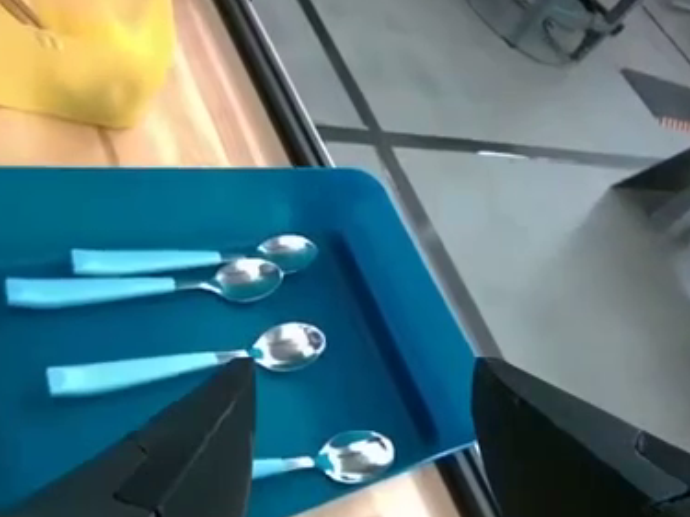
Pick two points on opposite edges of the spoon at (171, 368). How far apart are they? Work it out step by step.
True size: about 15.3 cm
Endpoints: (51, 391), (324, 340)
Apparent size = sqrt((324 - 51)^2 + (391 - 340)^2) = 278 px
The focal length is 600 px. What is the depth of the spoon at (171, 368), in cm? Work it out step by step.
Distance = focal length * true size / apparent size = 600 * 15.3 / 278 = 33.0 cm
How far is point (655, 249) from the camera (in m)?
2.501
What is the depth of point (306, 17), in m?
2.239
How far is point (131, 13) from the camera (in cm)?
45.3
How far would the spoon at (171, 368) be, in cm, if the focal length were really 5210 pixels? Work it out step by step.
Distance = focal length * true size / apparent size = 5210 * 15.3 / 278 = 286.7 cm
